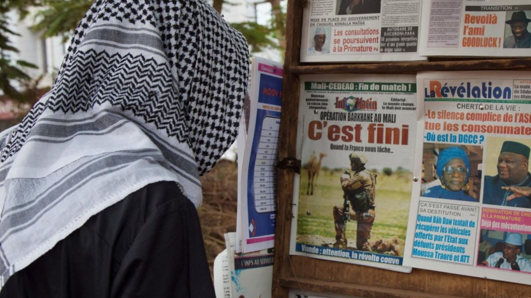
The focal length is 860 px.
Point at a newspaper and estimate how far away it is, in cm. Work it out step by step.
Position in the image: (481, 175)
Opposite edges: (473, 275), (486, 71)
Apparent span = sqrt((486 - 473)^2 + (275 - 71)^2) = 204 px
Physical span ≈ 41.5 cm
Depth = focal length * physical span / apparent span = 860 * 41.5 / 204 = 175.0 cm
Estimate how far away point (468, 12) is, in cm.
172.9
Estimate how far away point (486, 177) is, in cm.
174.6
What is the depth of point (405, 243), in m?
1.798
